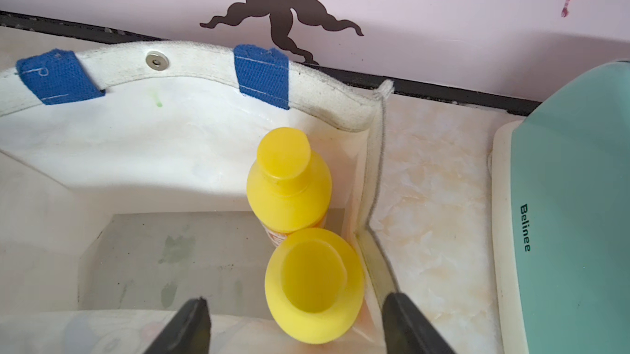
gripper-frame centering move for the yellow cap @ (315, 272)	0.8 centimeters right and 3.3 centimeters down.
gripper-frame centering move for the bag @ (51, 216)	22.6 centimeters left and 10.1 centimeters down.
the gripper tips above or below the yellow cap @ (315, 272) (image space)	Below.
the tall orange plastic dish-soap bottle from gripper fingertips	7.0 centimeters.
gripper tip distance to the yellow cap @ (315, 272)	5.6 centimeters.
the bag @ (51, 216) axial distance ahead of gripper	16.2 centimeters.
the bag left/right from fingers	22.6 centimeters left.
